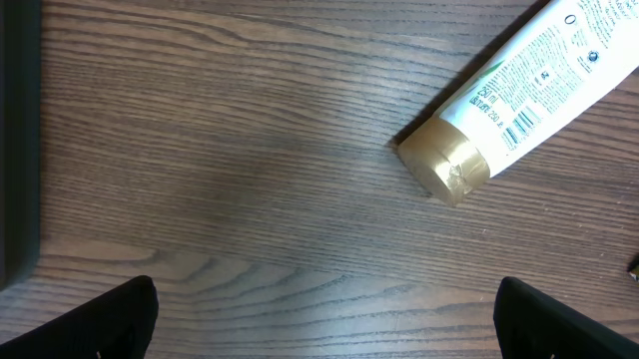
* **distance from fingertips to the cap at (442, 159) (cm):** 11
* **distance from fingertips to the barcode at (526, 121) (cm):** 15
